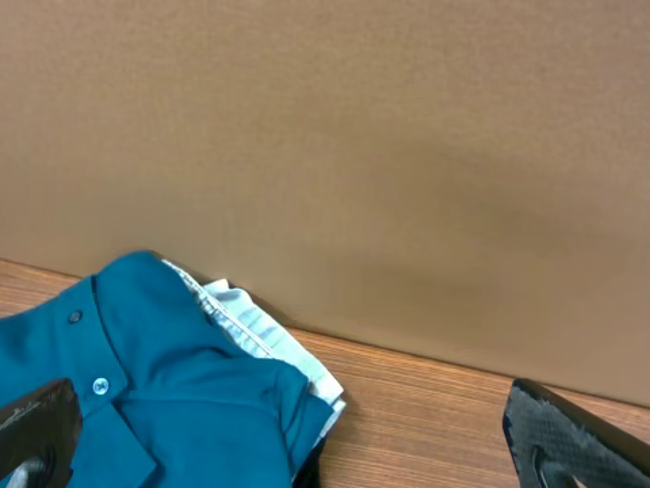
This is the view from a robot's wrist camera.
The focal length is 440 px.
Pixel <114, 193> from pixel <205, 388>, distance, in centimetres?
About 16.4 centimetres, straight-line.

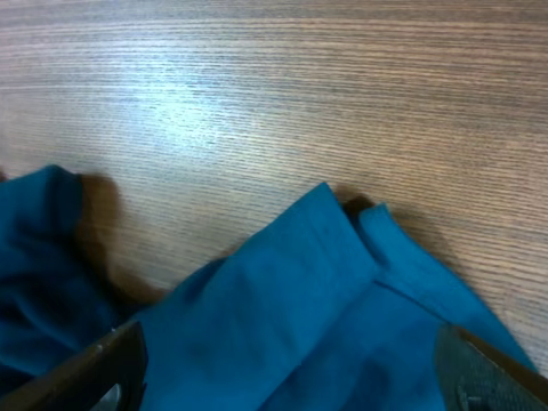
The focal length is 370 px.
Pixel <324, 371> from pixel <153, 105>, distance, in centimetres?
About 19.4 centimetres, straight-line.

